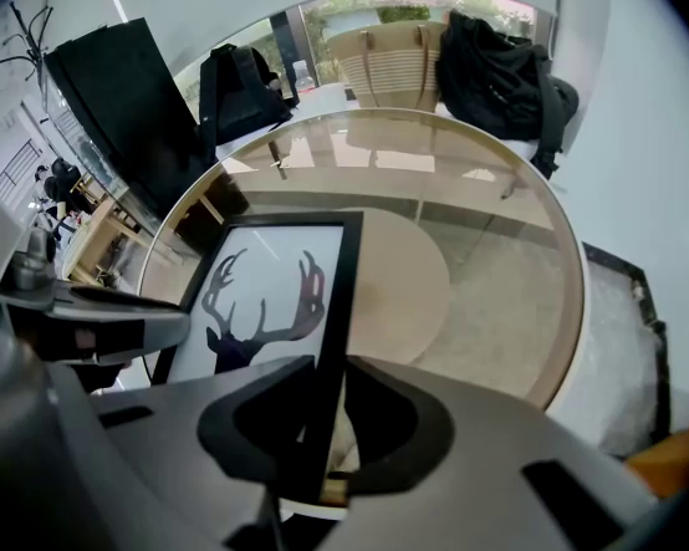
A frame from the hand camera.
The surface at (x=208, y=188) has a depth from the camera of thirty centimetres.
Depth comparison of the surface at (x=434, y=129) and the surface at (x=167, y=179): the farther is the surface at (x=167, y=179).
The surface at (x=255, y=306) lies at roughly thirteen centimetres from the camera.
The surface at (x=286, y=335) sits twelve centimetres from the camera.
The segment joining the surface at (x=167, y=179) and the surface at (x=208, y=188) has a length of forty-two centimetres.
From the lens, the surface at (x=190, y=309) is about thirteen centimetres away.
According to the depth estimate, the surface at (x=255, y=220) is fifteen centimetres from the camera.
